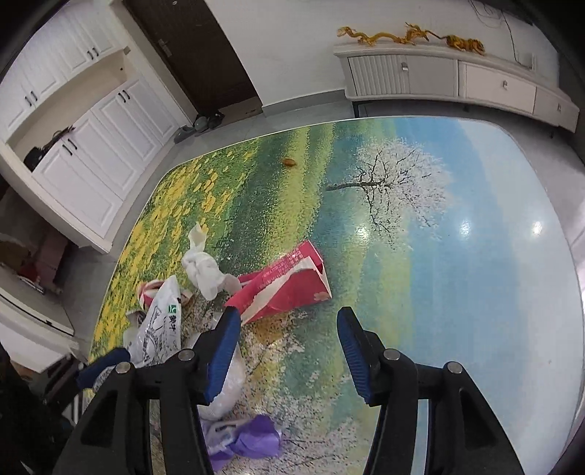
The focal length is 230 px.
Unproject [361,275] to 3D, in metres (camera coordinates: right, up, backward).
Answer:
(0.050, -0.014, -0.151)

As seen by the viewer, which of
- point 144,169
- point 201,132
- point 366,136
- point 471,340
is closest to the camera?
point 471,340

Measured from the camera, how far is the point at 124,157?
4.614 ft

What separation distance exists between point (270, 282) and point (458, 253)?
0.446 ft

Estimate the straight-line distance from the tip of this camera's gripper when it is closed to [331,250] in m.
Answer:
0.064

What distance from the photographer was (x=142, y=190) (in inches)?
64.04

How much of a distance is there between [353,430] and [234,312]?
102mm

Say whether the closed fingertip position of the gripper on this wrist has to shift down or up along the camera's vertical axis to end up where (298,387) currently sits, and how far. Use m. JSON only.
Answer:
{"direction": "down", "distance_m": 0.049}

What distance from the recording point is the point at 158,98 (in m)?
1.592

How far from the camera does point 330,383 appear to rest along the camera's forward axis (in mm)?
122

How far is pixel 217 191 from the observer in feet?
0.869

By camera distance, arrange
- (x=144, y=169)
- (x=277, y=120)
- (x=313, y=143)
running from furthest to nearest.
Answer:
(x=144, y=169)
(x=277, y=120)
(x=313, y=143)

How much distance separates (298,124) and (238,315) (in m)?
1.364

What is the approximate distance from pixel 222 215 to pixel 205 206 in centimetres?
3.9

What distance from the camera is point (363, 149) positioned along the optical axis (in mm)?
212

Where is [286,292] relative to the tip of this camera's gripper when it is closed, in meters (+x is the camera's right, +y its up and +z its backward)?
(-0.002, 0.014, -0.003)

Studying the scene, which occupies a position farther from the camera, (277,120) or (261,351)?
(277,120)

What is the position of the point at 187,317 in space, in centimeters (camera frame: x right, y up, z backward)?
(-9.3, -5.8, -18.6)

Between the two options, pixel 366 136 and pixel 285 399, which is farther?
pixel 366 136

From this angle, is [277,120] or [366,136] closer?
[366,136]

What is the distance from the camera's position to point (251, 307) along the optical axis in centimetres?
14.1

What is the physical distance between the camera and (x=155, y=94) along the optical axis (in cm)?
153.6

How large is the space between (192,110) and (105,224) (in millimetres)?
1493

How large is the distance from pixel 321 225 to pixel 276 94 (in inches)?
59.52

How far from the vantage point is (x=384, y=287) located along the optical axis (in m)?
0.141

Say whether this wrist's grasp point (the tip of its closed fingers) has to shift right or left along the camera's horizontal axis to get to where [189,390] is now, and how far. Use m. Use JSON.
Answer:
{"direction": "left", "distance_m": 0.034}

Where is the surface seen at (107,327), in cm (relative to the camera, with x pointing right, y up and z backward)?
(-25.7, -10.3, -23.0)
